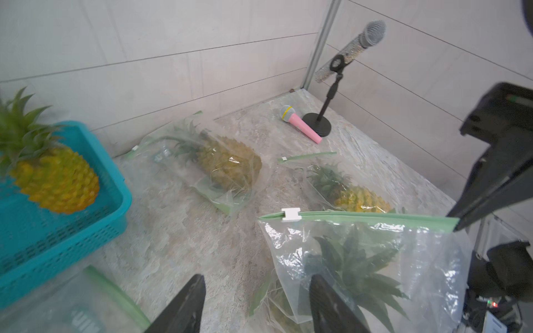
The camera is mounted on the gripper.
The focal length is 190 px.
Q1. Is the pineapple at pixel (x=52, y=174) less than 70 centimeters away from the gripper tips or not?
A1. Yes.

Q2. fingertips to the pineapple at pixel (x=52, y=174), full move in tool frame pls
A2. 33.5 centimeters to the left, 4.7 centimeters down and 20.8 centimeters forward.

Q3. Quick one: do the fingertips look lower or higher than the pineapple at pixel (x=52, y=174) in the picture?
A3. Lower.

